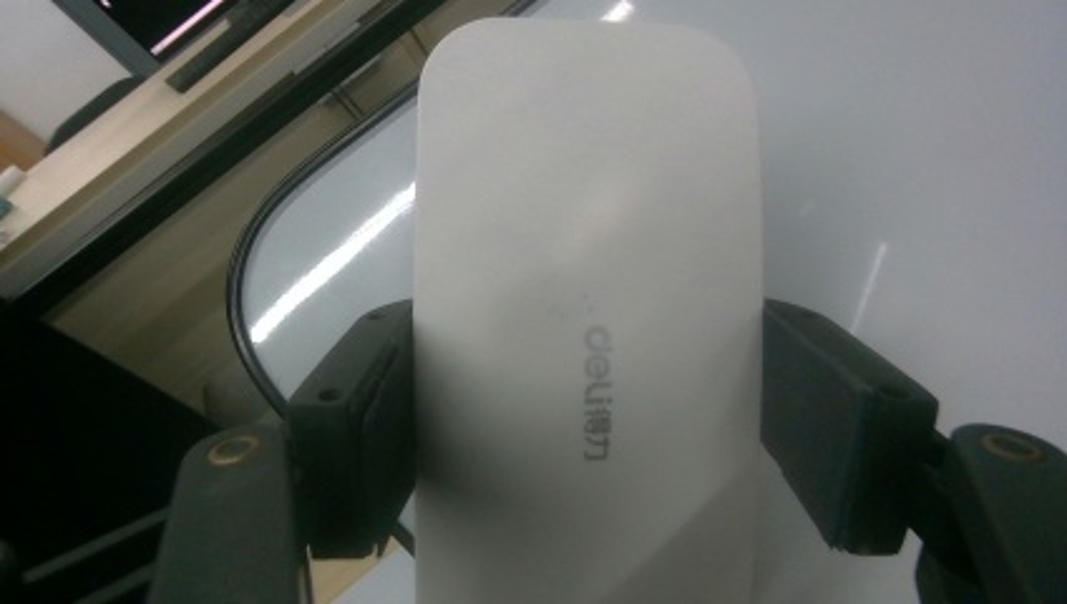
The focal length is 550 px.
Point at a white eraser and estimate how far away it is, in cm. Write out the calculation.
Pixel: (590, 265)
Edges: (416, 312), (761, 312)
Size in the image = 761 - 416 = 345 px
Physical size: about 5.8 cm
Distance = focal length * physical size / size in the image = 550 * 5.8 / 345 = 9.2 cm
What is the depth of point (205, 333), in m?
1.285
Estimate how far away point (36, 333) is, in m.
0.830
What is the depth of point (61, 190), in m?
1.089
